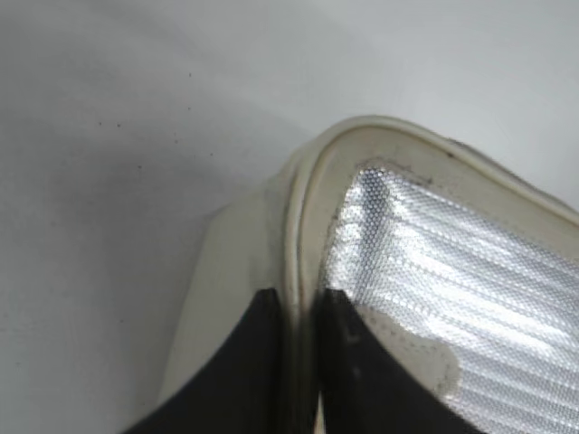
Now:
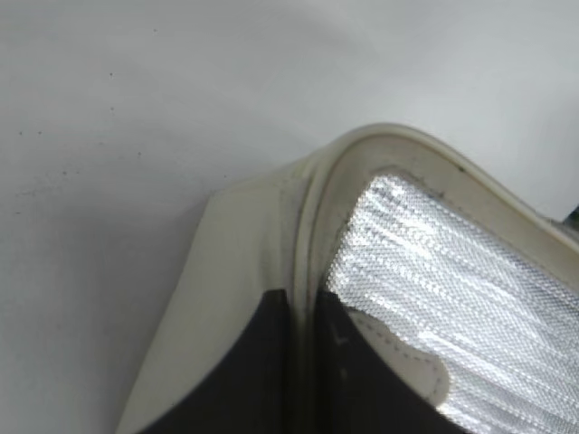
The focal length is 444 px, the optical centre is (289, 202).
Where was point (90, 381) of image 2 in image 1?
[152, 372]
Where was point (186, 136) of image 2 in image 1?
[261, 131]
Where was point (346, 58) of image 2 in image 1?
[415, 70]
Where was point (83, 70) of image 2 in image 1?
[168, 57]
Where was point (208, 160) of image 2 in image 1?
[280, 158]
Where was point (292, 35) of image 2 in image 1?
[367, 43]
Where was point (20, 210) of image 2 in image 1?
[96, 190]
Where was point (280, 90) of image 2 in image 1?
[352, 96]
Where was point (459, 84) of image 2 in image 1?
[518, 107]
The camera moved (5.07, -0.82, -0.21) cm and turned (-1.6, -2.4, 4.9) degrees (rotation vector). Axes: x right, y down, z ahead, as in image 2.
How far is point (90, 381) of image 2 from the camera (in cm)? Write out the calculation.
In image 1: (152, 372)
Lens distortion: small
With the camera's turn undone = (152, 372) rotated by (1.6, 2.4, -4.9) degrees = (188, 366)
Shift in x = 188 - 90 = 98 px
Pixels from centre = 188 - 289 = -101 px
Depth = (focal length × move right - pixels from centre × move ahead) / shift = (444 × 5.07 - (-101) × (-0.21)) / 98 = (2251.08 - 21.21) / 98 = 2229.87 / 98 = 22.8 cm
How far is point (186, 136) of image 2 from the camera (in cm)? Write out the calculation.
In image 1: (261, 131)
Lens distortion: small
With the camera's turn undone = (261, 131) rotated by (1.6, 2.4, -4.9) degrees = (273, 120)
Shift in x = 273 - 186 = 87 px
Pixels from centre = 273 - 289 = -16 px
Depth = (focal length × move right - pixels from centre × move ahead) / shift = (444 × 5.07 - (-16) × (-0.21)) / 87 = (2251.08 - 3.36) / 87 = 2247.72 / 87 = 25.8 cm
